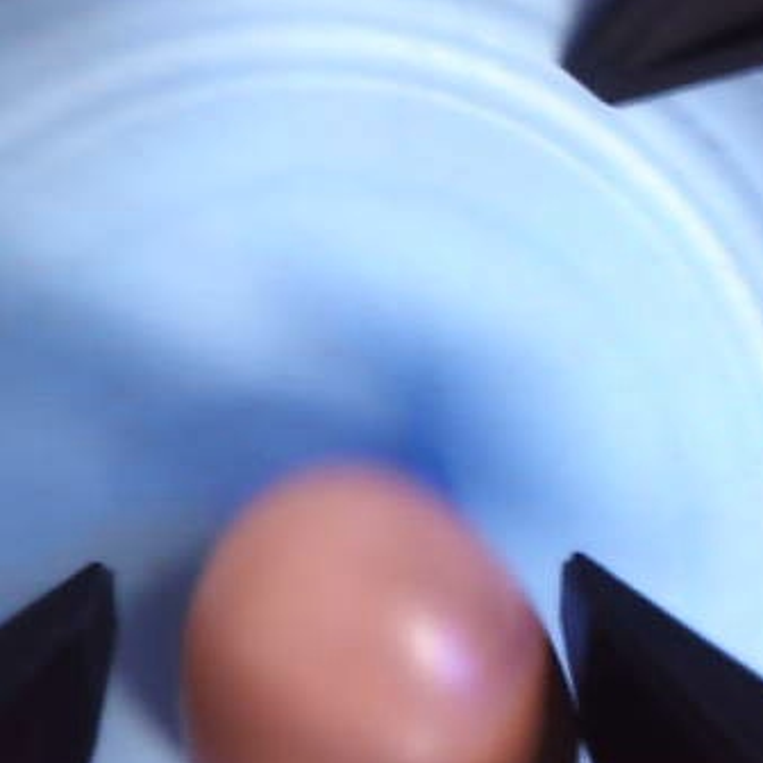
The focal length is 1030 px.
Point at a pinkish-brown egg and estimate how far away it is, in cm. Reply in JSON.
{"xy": [378, 714], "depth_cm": 10.3}
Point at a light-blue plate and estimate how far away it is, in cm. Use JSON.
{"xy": [94, 162], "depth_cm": 15.6}
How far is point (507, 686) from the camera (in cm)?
10.7
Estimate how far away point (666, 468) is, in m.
0.169
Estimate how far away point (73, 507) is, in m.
0.155
